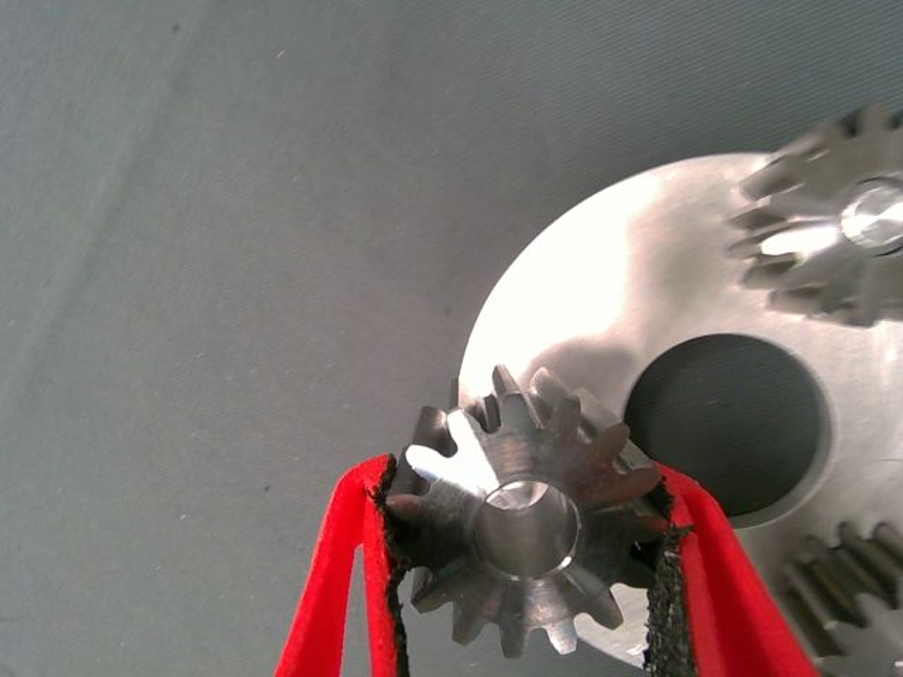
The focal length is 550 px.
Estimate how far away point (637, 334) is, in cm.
13.5
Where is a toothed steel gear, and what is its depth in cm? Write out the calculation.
Location: (534, 518)
Edges: (416, 475), (651, 560)
Apparent span = √((651 − 416)² + (560 − 475)²) = 250 px
Actual span ≈ 3.7 cm
Depth = focal length × actual span / apparent span = 550 × 3.7 / 250 = 8.1 cm
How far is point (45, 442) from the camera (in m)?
0.18
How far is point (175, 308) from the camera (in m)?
0.17
